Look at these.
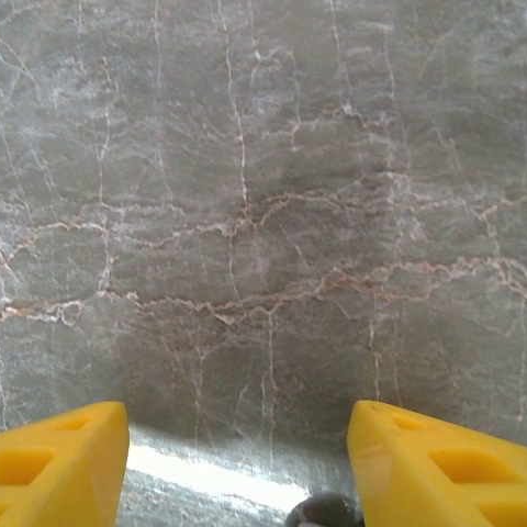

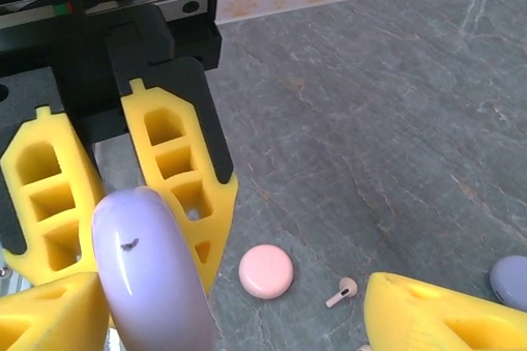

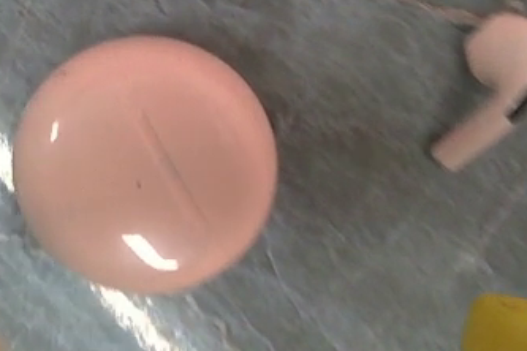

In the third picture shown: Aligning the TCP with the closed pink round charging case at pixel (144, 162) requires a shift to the left.
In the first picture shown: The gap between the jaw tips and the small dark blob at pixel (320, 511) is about 29mm.
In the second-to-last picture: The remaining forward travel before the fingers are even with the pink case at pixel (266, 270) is 208mm.
